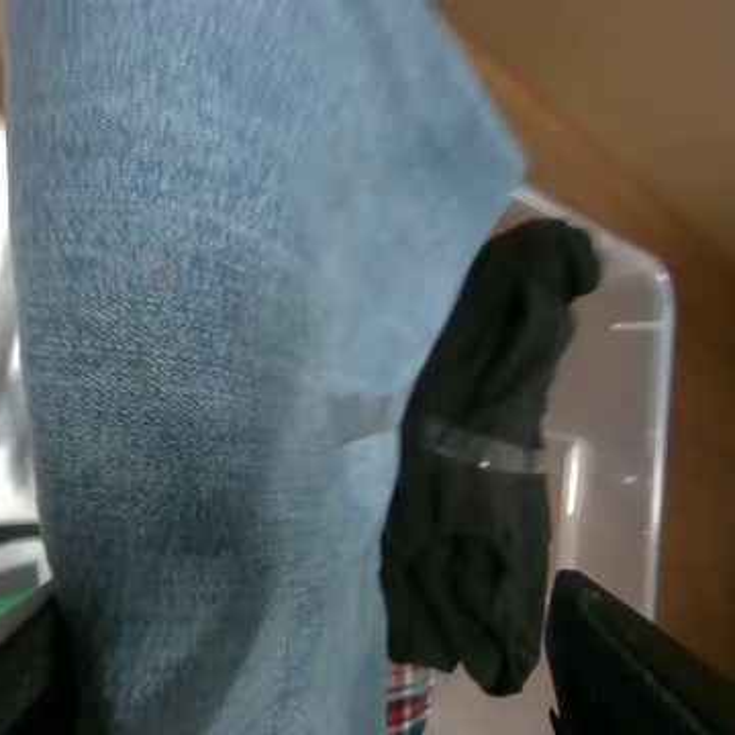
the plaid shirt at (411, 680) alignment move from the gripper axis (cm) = right: 4, down: 18
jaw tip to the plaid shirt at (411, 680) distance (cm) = 22
